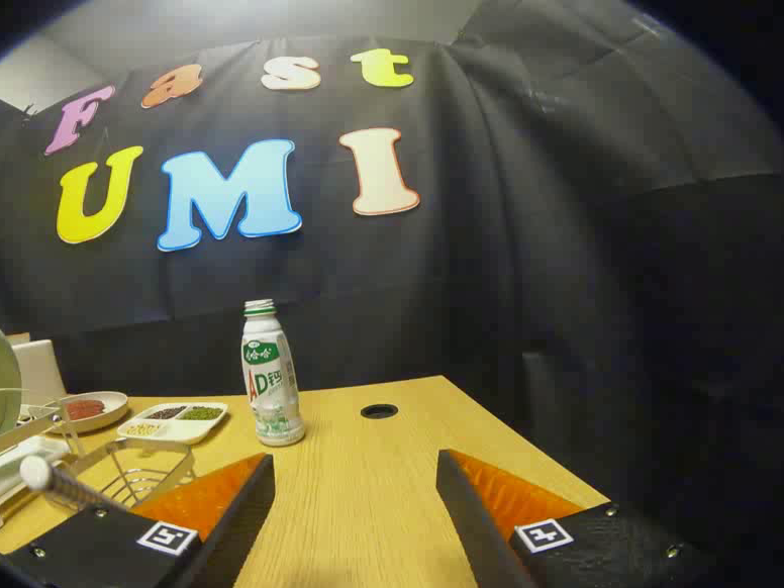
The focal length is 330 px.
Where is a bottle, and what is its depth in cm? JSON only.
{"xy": [271, 375], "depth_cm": 35.6}
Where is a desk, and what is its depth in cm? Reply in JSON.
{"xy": [353, 517], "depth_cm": 19.8}
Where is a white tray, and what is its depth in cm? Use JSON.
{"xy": [172, 422], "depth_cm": 37.9}
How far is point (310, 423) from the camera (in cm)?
39.9
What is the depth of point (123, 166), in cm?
64.3
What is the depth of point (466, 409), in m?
0.389
